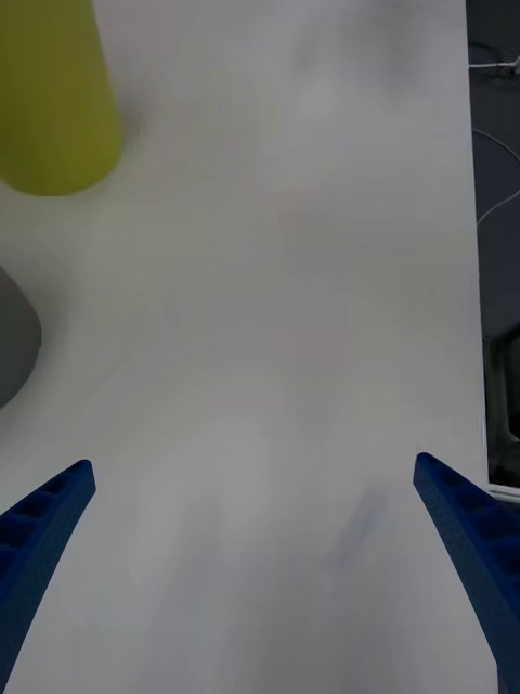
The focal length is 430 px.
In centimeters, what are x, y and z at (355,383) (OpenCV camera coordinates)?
(9.2, 3.2, 40.1)

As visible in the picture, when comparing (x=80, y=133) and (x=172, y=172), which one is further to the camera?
(x=172, y=172)

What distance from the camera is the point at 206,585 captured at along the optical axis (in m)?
0.33

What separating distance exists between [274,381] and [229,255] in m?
0.15

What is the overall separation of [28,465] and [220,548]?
7.17 inches

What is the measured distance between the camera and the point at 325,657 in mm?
315

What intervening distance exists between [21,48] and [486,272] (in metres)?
1.52

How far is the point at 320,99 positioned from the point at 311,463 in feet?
1.54

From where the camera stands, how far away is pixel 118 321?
1.399 ft

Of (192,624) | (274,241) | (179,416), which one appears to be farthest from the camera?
(274,241)

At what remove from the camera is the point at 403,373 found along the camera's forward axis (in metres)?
0.41

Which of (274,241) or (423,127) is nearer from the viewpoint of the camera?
(274,241)

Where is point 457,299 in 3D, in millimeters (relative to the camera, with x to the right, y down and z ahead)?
(206, -51, 439)

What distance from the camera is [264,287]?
442mm

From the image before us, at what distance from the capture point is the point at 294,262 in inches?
17.90

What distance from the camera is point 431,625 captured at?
1.063 feet

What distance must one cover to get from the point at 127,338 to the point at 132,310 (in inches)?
1.24

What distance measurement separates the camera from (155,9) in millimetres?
635

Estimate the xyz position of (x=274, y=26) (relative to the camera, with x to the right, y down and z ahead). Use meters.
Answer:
(0.023, -0.473, 0.619)

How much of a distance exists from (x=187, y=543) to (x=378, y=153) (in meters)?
0.48

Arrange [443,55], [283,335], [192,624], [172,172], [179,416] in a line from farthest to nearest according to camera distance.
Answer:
[443,55] → [172,172] → [283,335] → [179,416] → [192,624]

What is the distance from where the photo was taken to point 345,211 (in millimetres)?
483

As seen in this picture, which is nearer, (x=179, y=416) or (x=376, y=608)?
(x=376, y=608)
